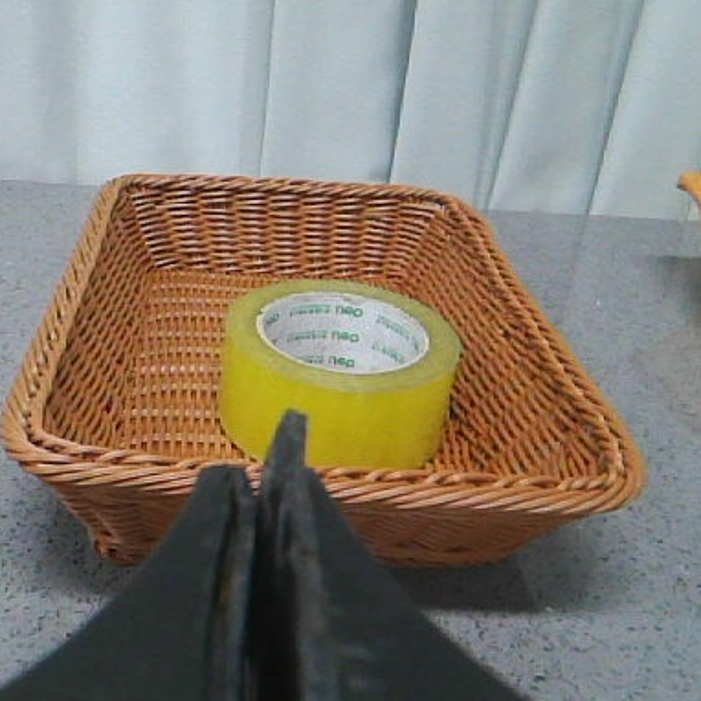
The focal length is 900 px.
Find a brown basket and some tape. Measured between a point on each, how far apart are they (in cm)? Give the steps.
Brown basket: pixel (109, 417), depth ≈ 42.6 cm
Tape: pixel (358, 356), depth ≈ 46.5 cm
Offset across the image ≈ 12.5 cm
Depth offset = 46.5 − 42.6 = 3.9 cm
Distance = √(offset across the image² + depth offset²) = √(12.5² + 3.9²) = 13.1 cm
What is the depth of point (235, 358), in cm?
40.5
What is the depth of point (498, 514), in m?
0.32
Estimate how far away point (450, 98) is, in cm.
76.6
